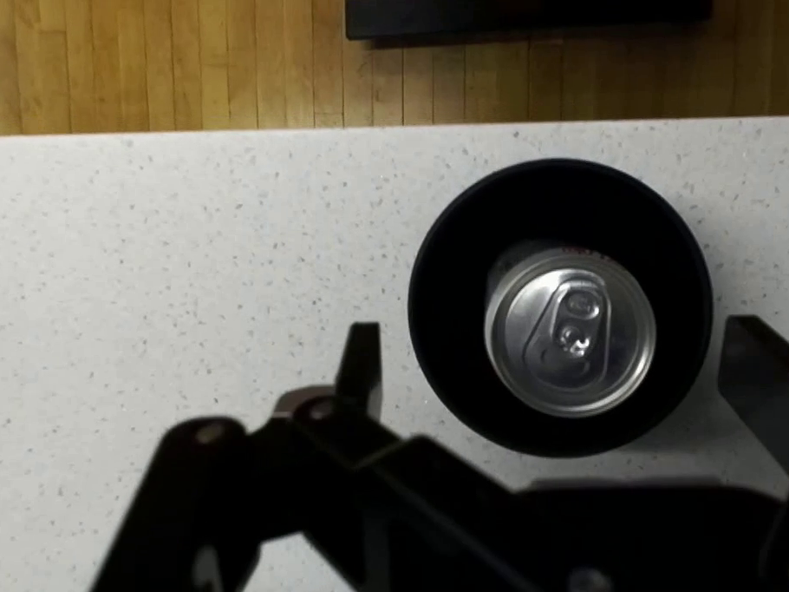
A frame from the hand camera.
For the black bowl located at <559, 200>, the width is twelve centimetres.
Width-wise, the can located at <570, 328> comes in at six centimetres.
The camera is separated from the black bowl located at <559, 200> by twenty-nine centimetres.
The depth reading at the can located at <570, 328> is twenty-four centimetres.
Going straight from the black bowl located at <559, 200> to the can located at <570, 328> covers eight centimetres.
